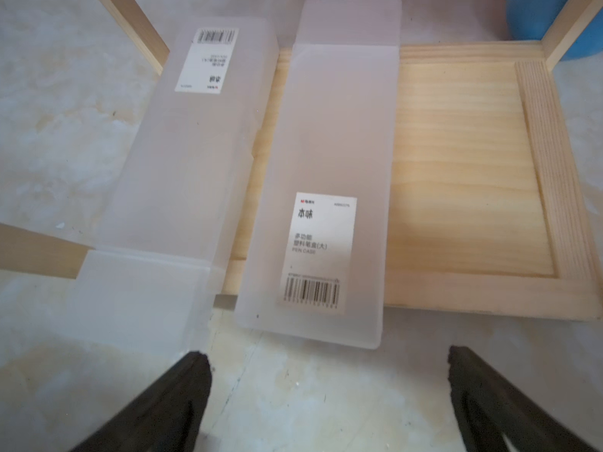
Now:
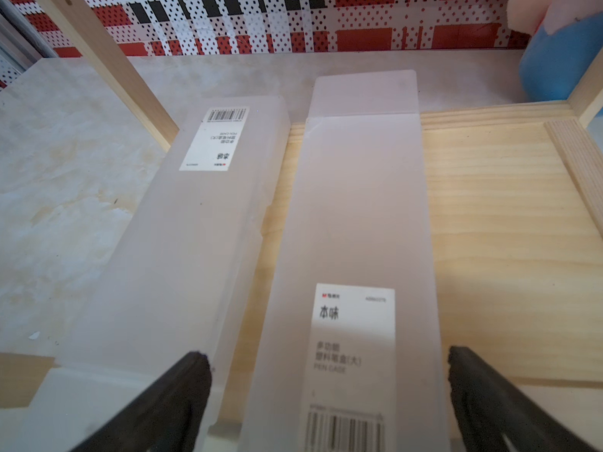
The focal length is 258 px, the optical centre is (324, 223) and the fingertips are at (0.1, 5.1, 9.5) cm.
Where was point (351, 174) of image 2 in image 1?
[330, 103]
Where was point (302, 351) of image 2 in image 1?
[284, 239]
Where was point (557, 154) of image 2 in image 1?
[519, 94]
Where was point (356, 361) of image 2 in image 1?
[323, 246]
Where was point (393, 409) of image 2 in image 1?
[346, 277]
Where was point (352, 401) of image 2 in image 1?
[318, 271]
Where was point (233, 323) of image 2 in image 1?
[230, 223]
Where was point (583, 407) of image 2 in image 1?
[481, 286]
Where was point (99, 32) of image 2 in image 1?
out of view
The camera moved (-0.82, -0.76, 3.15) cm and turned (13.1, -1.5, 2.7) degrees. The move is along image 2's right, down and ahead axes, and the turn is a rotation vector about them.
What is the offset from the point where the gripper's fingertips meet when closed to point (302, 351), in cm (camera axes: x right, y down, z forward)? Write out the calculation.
Same point in image 1: (284, 239)
Lens distortion: small, but non-square pixels can throw off triangulation
Estimated depth ≈ 10.3 cm
Right of the camera ≈ -0.9 cm
Down from the camera ≈ 4.8 cm
Offset = (right, down, depth) − fingertips = (-0.9, 4.8, 10.3) − (0.1, 5.1, 9.5) = (-1.0, -0.3, 0.8) cm
Between the fingers? maybe
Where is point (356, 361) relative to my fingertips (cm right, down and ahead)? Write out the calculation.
Same point in image 1: (323, 246)
Lens distortion: small, but non-square pixels can throw off triangulation
Estimated depth ≈ 9.8 cm
Right of the camera ≈ 1.2 cm
Down from the camera ≈ 4.9 cm
Offset = (right, down, depth) − fingertips = (1.2, 4.9, 9.8) − (0.1, 5.1, 9.5) = (1.1, -0.2, 0.3) cm
Between the fingers? yes
